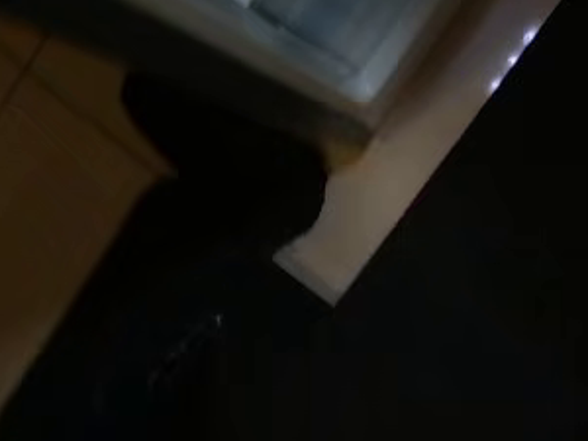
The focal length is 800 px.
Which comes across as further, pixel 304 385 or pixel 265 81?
pixel 304 385

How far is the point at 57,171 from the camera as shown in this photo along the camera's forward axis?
860mm

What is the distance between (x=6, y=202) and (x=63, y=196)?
2.66 inches

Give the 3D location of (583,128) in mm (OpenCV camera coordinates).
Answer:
(255, -81, 677)

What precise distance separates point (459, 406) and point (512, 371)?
59 mm

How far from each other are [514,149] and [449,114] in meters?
0.067

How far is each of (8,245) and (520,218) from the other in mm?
531

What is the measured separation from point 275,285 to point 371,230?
0.354 feet

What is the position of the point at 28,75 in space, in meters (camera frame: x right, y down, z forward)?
(-0.271, -0.151, 0.868)

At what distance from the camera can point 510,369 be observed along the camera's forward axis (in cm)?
70.5

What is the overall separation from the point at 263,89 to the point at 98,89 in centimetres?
41.7

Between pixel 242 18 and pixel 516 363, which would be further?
pixel 516 363

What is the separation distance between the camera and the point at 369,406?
747mm

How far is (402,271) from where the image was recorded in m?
0.732

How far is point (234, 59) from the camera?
1.352 feet

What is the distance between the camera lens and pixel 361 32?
0.633 m

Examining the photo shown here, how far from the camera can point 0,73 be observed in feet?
2.882

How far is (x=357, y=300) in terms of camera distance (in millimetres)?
747

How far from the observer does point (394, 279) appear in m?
0.734

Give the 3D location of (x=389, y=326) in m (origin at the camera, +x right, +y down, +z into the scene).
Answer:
(0.089, 0.097, 0.738)
